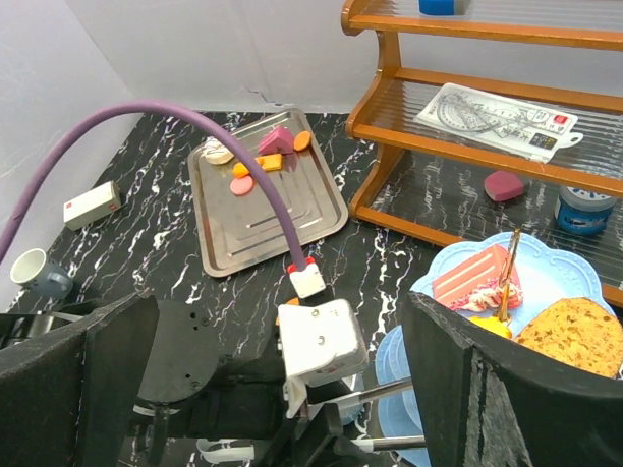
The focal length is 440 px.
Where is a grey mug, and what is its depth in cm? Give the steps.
Position in the image: (39, 274)
Edge pixels: (19, 257), (63, 297)
Apparent size = sqrt((63 - 19)^2 + (297 - 257)^2) = 59 px
True size ≈ 10.0 cm
Depth = focal length * true size / apparent size = 440 * 10.0 / 59 = 74.6 cm
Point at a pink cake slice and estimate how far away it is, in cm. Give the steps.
Position in the image: (275, 144)
Edge pixels: (261, 141), (294, 139)
Apparent size = sqrt((294 - 261)^2 + (141 - 139)^2) = 33 px
True size ≈ 6.2 cm
Depth = focal length * true size / apparent size = 440 * 6.2 / 33 = 82.7 cm
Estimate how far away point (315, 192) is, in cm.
77.9
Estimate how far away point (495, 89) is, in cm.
57.5
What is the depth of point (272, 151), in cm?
85.0
